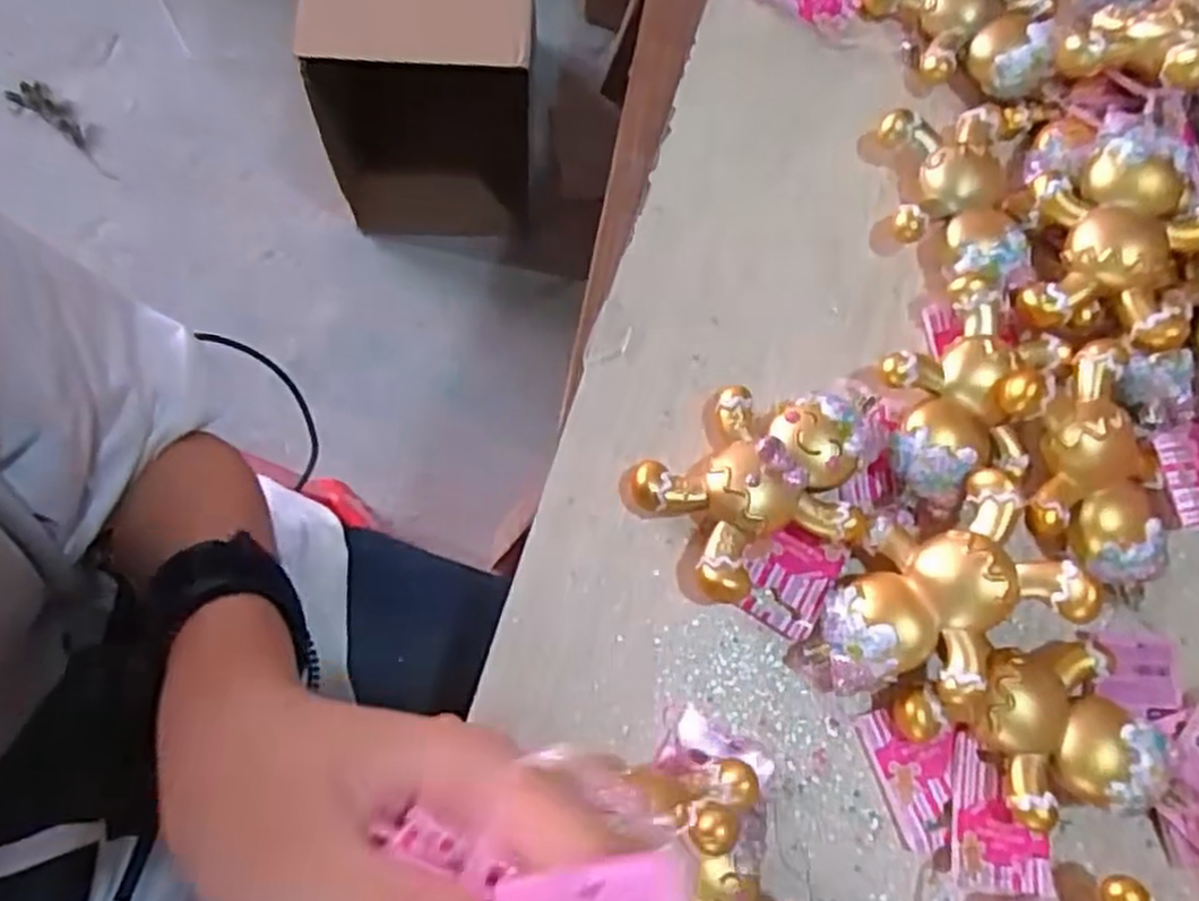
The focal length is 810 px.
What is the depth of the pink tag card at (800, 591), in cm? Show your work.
Opposite edges: (813, 535), (764, 626)
True size ≈ 4.6 cm
Size in the image = √((813 - 764)² + (626 - 535)²) = 103 px
Depth = focal length · true size / size in the image = 810 · 4.6 / 103 = 36.2 cm
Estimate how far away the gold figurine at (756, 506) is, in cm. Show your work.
Opposite edges: (628, 509), (861, 509)
True size ≈ 10.5 cm
Size in the image = 861 - 628 = 233 px
Depth = focal length · true size / size in the image = 810 · 10.5 / 233 = 36.5 cm
